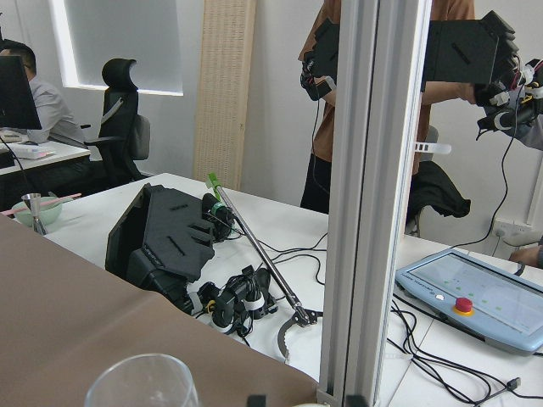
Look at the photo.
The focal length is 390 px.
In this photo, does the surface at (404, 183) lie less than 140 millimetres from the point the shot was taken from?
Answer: nope
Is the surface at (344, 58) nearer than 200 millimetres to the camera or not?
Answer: nope
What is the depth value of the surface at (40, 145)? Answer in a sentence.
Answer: The surface at (40, 145) lies at roughly 2085 millimetres from the camera.
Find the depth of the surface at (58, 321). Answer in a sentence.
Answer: Looking through the camera, the surface at (58, 321) is about 603 millimetres away.
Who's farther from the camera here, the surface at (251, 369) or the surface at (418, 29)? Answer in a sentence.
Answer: Measured from the camera, the farther of the surface at (251, 369) and the surface at (418, 29) is the surface at (251, 369).
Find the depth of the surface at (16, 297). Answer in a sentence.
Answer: In camera coordinates, the surface at (16, 297) has a depth of 662 millimetres.
